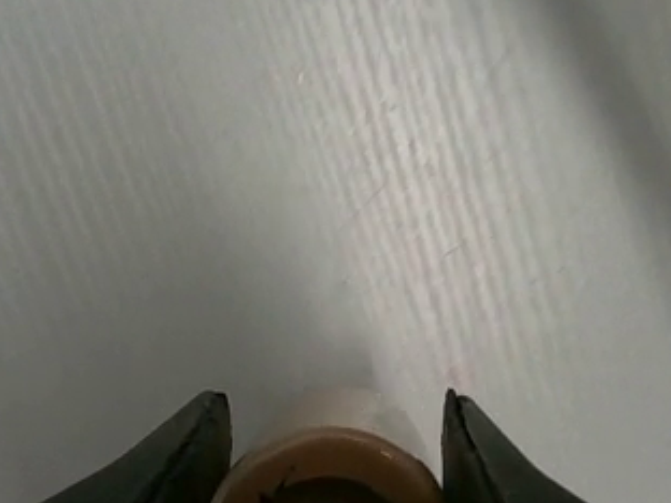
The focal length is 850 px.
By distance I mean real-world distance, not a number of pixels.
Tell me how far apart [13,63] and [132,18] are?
0.028 m

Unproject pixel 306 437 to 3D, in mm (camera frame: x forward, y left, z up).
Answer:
(111, 4, -25)

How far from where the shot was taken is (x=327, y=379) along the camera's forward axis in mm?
197

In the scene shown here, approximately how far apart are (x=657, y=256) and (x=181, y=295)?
0.371 ft

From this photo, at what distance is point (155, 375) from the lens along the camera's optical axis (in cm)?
19.4

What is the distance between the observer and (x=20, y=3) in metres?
0.190

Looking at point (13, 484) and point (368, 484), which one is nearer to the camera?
point (368, 484)

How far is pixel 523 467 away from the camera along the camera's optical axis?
10.4 centimetres

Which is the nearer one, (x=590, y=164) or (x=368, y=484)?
(x=368, y=484)

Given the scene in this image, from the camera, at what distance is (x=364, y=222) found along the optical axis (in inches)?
7.71

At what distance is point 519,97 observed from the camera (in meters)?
0.197

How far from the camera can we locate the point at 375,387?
0.197m

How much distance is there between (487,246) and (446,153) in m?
0.024

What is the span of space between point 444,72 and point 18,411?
0.124 meters

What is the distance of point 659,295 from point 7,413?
156 mm

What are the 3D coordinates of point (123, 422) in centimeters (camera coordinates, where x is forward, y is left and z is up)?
(19.4, 4.9, -4.0)

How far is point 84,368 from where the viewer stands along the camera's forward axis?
193 mm

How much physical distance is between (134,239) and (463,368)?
0.082m

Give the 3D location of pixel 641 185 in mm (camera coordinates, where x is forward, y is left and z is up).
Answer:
(200, -73, 16)

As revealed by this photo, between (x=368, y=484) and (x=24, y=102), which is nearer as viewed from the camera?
(x=368, y=484)

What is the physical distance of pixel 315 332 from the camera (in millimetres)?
196
